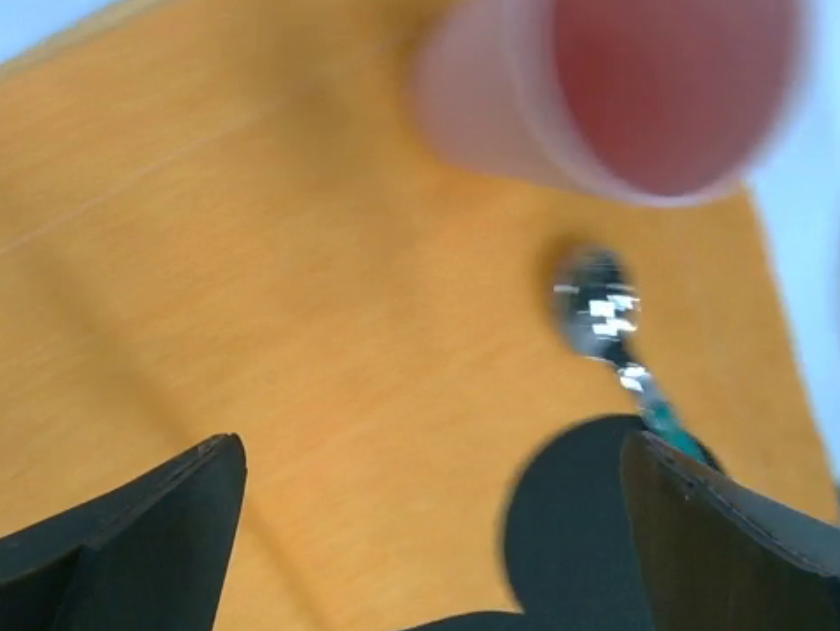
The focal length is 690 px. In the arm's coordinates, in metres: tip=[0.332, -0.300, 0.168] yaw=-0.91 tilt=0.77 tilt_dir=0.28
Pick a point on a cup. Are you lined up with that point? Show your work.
Cup: pixel (621, 71)
Going straight down, the gripper lands at: (317, 354)
Error right in the image ≈ 0.102 m
Error up in the image ≈ 0.105 m
Image right, in the arm's axes = (cos(yaw), sin(yaw)) = (cos(-0.91), sin(-0.91)) = (0.614, -0.790)
Image up, in the arm's axes = (-sin(yaw), cos(yaw)) = (0.790, 0.614)
Move = error right × image right + error up × image up = 0.102 × (0.614, -0.790) + 0.105 × (0.790, 0.614) = (0.146, -0.016) m
Target = tip + move = (0.332, -0.300) + (0.146, -0.016) = (0.478, -0.316) m
Length of the move = √(0.146² + (-0.016)²) = 0.147 m
Lined up (within 0.02 m)? 0.147 ≥ 0.02, so no
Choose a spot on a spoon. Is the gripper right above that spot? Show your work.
Spoon: pixel (594, 296)
Going straight down, the gripper lands at: (317, 354)
Error right in the image ≈ 0.118 m
Error up in the image ≈ 0.021 m
Image right, in the arm's axes = (cos(yaw), sin(yaw)) = (cos(-0.91), sin(-0.91)) = (0.614, -0.790)
Image up, in the arm's axes = (-sin(yaw), cos(yaw)) = (0.790, 0.614)
Move = error right × image right + error up × image up = 0.118 × (0.614, -0.790) + 0.021 × (0.790, 0.614) = (0.089, -0.080) m
Target = tip + move = (0.332, -0.300) + (0.089, -0.080) = (0.421, -0.380) m
Length of the move = √(0.089² + (-0.080)²) = 0.120 m
Lined up (within 0.02 m)? 0.120 ≥ 0.02, so no
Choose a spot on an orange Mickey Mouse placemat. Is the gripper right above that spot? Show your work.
Orange Mickey Mouse placemat: pixel (180, 229)
Going straight down, the gripper lands at: (317, 354)
Error right in the image ≈ -0.051 m
Error up in the image ≈ 0.051 m
Image right, in the arm's axes = (cos(yaw), sin(yaw)) = (cos(-0.91), sin(-0.91)) = (0.614, -0.790)
Image up, in the arm's axes = (-sin(yaw), cos(yaw)) = (0.790, 0.614)
Move = error right × image right + error up × image up = -0.051 × (0.614, -0.790) + 0.051 × (0.790, 0.614) = (0.009, 0.072) m
Target = tip + move = (0.332, -0.300) + (0.009, 0.072) = (0.341, -0.228) m
Length of the move = √(0.009² + 0.072²) = 0.073 m
Lined up (within 0.02 m)? 0.073 ≥ 0.02, so no
